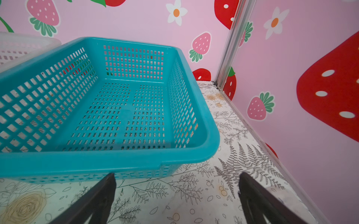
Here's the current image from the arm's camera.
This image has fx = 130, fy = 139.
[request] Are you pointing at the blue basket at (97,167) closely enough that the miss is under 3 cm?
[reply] Nope
